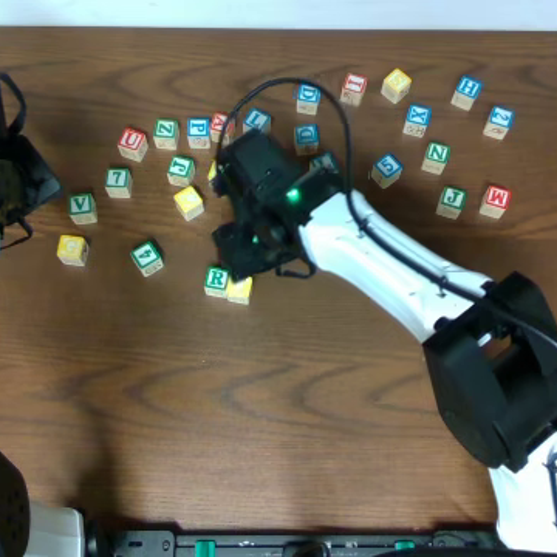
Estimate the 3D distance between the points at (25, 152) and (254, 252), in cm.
26.1
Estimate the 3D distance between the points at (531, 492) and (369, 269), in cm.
22.7
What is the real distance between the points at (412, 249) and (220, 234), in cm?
29.3
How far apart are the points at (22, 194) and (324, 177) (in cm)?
28.4
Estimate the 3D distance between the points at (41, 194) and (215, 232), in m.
0.194
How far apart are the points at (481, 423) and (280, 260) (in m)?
0.370
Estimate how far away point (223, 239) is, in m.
0.800
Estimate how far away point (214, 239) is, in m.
0.821
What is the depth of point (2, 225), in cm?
56.4
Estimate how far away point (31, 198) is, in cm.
71.4
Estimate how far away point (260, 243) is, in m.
0.766
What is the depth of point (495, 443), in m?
0.506
